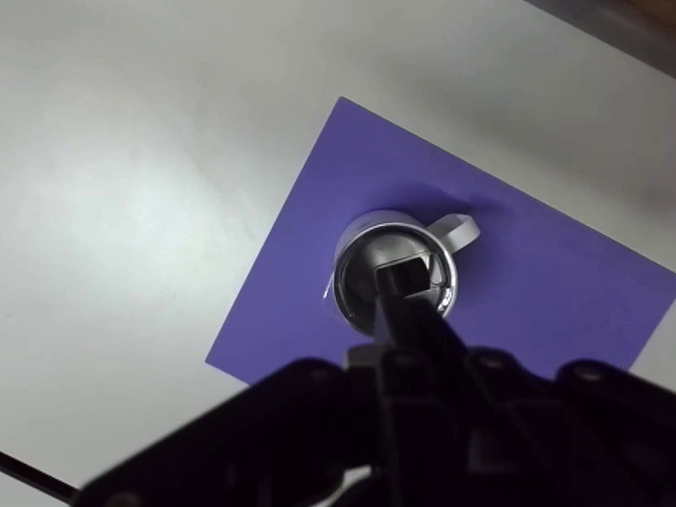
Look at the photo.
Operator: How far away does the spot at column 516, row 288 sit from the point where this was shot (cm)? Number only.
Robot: 51.3
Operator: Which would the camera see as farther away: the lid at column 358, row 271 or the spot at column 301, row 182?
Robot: spot at column 301, row 182
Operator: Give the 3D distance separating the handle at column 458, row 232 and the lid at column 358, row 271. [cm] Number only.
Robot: 7.5
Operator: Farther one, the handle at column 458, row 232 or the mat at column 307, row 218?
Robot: mat
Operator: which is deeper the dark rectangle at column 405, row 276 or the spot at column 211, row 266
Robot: spot at column 211, row 266
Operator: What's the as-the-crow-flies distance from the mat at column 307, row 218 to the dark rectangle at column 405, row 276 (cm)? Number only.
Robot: 12.3
